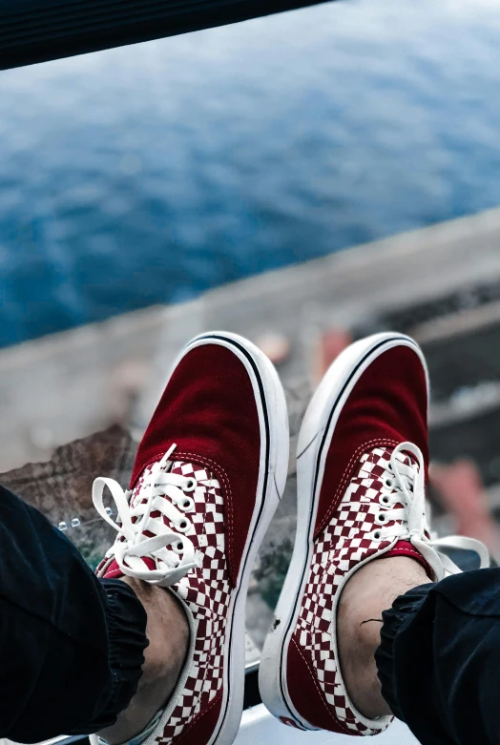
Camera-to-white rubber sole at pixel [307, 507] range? 69.8 centimetres
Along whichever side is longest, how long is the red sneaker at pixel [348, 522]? 26.9 centimetres
